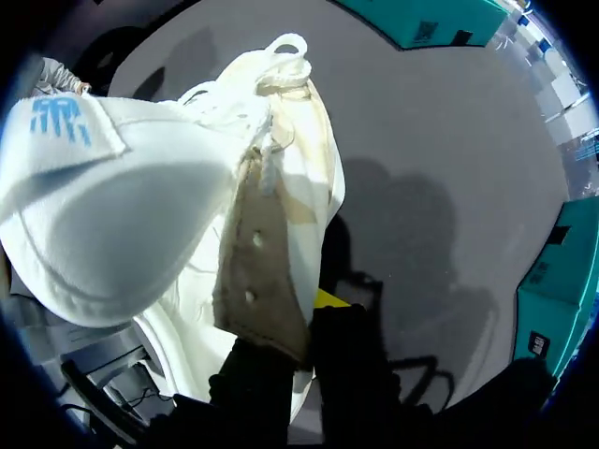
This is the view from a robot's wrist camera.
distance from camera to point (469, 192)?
6.7 inches.
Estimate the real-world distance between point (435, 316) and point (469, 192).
5.8 inches.
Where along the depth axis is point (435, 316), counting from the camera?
6.6 inches.
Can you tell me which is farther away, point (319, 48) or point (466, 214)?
Point (319, 48).
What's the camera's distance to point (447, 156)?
6.9 inches.
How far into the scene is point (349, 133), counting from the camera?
7.5 inches.
